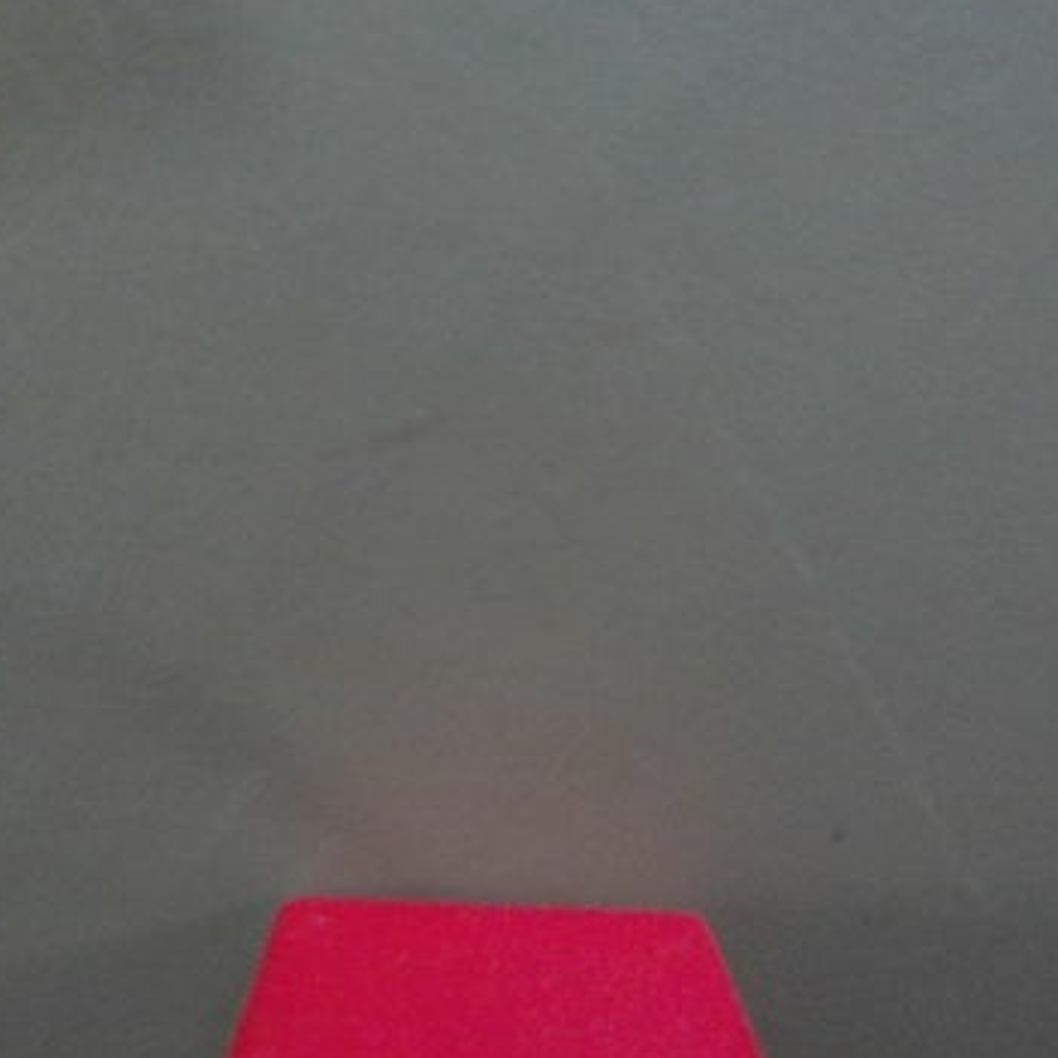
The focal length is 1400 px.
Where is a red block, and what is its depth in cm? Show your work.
Location: (390, 1011)
Edges: (245, 1008), (739, 1008)
Size in pixels = 739 - 245 = 494 px
Physical size ≈ 4.8 cm
Depth = focal length × physical size / size in pixels = 1400 × 4.8 / 494 = 13.6 cm
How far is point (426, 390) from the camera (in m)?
0.159
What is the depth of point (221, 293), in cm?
15.9
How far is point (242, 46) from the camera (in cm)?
15.8
